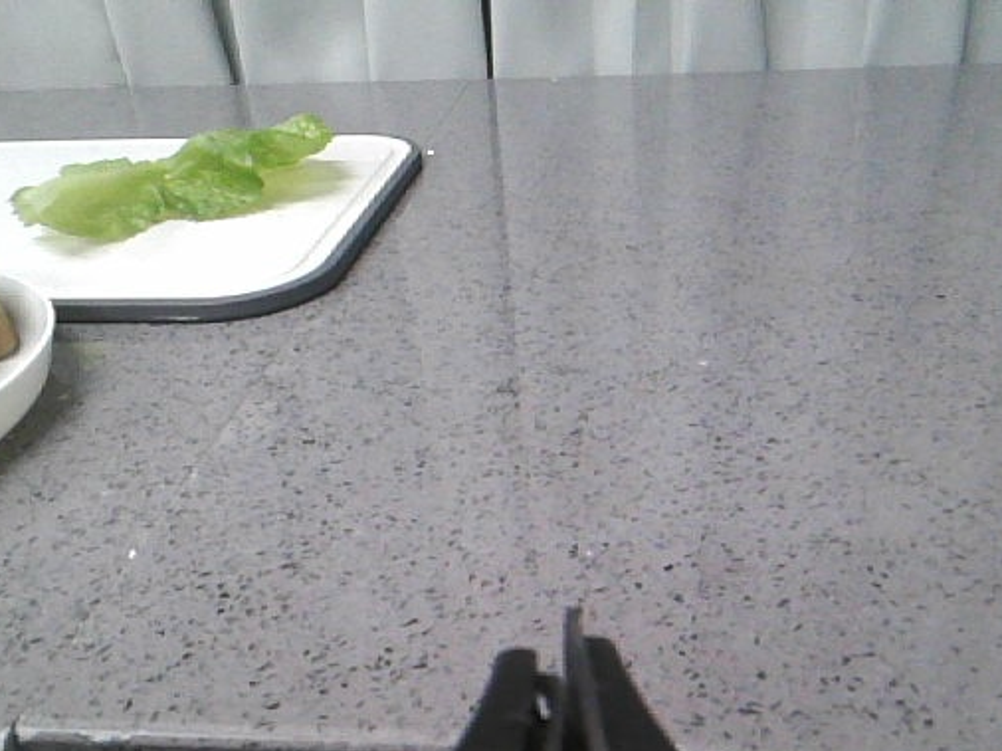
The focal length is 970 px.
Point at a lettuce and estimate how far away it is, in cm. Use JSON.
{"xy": [107, 199], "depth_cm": 43.8}
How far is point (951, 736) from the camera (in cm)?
18.9
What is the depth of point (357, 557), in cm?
24.4
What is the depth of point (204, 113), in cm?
67.4
